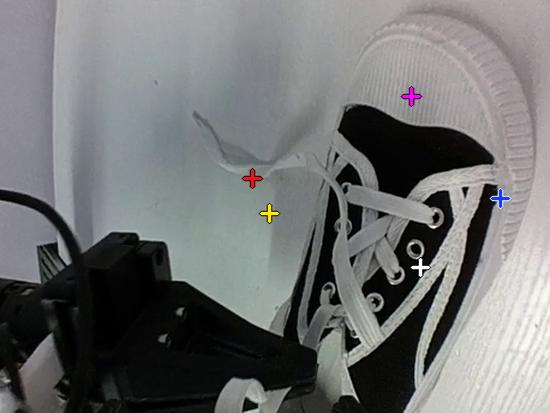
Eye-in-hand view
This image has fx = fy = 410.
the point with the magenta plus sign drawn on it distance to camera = 16.5 cm.
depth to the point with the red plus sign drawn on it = 29.8 cm.
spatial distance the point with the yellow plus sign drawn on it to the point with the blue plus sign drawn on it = 17.0 cm.
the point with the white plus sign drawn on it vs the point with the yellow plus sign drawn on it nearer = The point with the white plus sign drawn on it.
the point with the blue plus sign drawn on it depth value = 15.0 cm.
